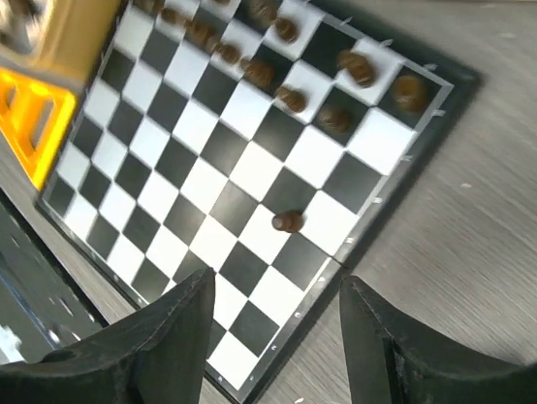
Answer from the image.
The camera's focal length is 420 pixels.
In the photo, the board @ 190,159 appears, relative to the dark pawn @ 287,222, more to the left.
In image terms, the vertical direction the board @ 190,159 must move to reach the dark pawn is down.
